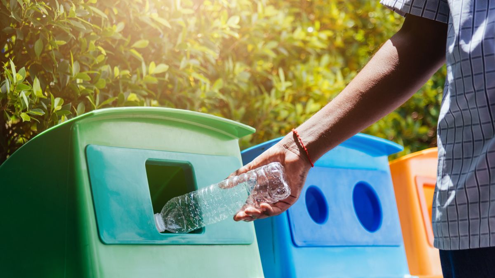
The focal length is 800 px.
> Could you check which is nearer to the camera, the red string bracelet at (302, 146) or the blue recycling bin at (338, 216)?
the red string bracelet
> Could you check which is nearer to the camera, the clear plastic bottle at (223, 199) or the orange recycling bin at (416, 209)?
the clear plastic bottle
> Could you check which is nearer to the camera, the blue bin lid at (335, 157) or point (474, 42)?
point (474, 42)
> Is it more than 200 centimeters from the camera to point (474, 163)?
no
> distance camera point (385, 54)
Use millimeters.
approximately 1169 millimeters
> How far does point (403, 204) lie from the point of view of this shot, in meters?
approximately 1.859 meters
